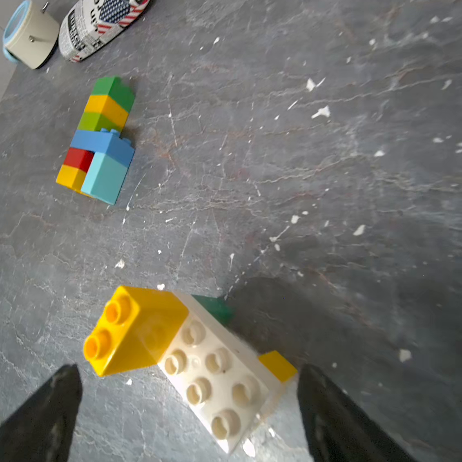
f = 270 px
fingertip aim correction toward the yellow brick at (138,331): 23 mm to the left / 0 mm up
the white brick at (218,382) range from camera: 117 mm
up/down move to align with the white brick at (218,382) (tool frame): 22 mm down
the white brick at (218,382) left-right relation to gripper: right
